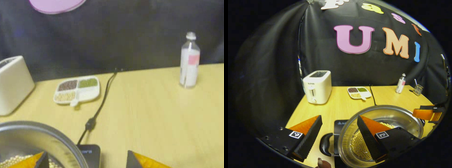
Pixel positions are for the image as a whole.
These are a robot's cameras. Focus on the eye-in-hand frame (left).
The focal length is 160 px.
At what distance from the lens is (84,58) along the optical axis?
63.9 cm

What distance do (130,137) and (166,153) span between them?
0.097 meters

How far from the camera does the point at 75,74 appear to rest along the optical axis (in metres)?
0.679

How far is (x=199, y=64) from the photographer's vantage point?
0.636 m

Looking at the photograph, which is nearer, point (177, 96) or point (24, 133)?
point (24, 133)

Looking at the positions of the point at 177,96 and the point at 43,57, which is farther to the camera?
the point at 43,57

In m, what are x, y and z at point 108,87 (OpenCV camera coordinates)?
(-0.011, 0.016, 0.553)

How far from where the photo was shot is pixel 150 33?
569 mm

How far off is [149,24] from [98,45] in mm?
222

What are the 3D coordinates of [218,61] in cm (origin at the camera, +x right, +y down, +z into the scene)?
(51.1, -12.8, 61.5)

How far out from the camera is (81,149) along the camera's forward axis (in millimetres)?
258

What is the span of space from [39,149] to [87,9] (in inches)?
21.06

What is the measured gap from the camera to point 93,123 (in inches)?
15.42

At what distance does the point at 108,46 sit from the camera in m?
0.609

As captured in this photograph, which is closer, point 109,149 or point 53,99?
point 109,149

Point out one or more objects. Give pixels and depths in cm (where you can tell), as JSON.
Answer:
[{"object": "induction cooktop", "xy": [90, 153], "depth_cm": 25.2}, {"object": "power cord", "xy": [100, 104]}]

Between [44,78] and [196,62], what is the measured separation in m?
0.631

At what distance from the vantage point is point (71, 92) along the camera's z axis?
511 millimetres
